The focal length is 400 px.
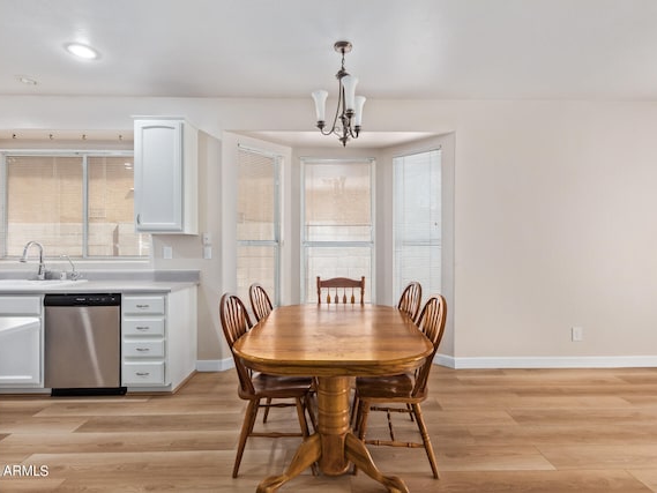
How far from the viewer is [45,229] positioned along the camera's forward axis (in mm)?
3929

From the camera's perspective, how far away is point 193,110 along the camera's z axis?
372 centimetres

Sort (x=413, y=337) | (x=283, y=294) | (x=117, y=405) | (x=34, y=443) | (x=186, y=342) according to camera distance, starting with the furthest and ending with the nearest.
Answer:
(x=283, y=294) > (x=186, y=342) > (x=117, y=405) > (x=34, y=443) > (x=413, y=337)

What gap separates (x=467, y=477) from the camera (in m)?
1.94

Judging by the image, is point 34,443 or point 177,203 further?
point 177,203

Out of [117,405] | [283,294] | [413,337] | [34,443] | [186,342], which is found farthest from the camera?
[283,294]

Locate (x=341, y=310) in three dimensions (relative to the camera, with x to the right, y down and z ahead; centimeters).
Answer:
(9, 44, 276)

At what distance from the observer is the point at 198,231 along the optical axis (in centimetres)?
368

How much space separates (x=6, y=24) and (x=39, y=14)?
31 cm

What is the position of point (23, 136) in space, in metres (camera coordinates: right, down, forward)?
(-2.85, -1.03, 3.83)

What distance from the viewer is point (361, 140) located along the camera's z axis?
13.1 feet

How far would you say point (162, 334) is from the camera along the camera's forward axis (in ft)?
10.2

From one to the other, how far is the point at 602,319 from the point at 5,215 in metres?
5.71

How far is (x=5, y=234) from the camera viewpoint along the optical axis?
3908mm

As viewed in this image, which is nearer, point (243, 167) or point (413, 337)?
point (413, 337)

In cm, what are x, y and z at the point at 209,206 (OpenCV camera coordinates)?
(-109, -37, 370)

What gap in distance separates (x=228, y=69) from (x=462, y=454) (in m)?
3.05

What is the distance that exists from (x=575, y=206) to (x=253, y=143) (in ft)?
10.2

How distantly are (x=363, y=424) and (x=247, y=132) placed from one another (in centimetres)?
279

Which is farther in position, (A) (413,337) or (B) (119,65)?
(B) (119,65)

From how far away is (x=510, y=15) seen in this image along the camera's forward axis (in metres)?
2.32

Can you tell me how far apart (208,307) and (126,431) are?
1.36m

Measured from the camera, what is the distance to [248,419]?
2039 millimetres
